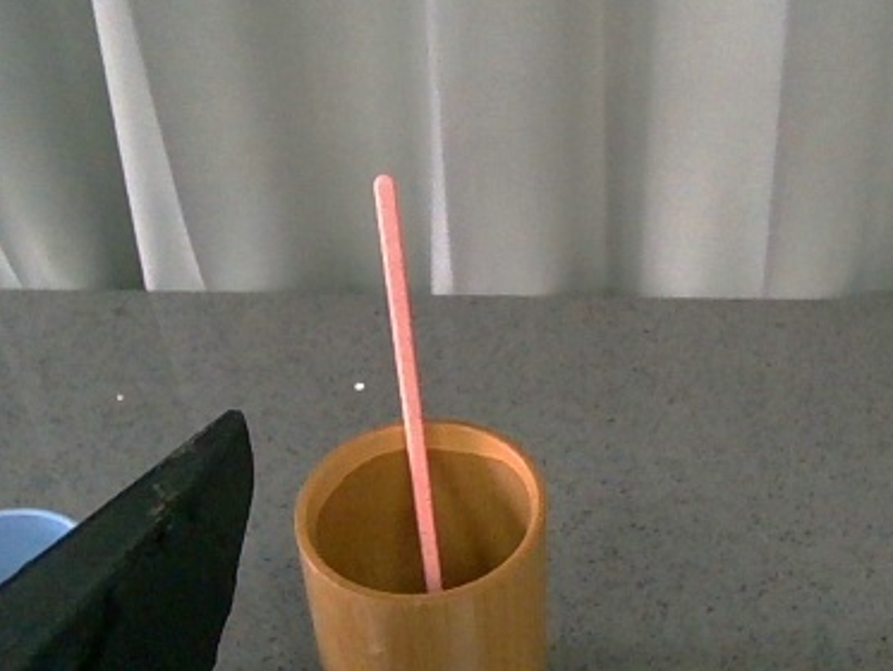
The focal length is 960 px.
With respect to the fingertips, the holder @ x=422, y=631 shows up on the left side of the frame.
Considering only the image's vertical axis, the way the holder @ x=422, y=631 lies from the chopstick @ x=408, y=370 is down.
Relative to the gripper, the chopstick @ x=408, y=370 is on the left.
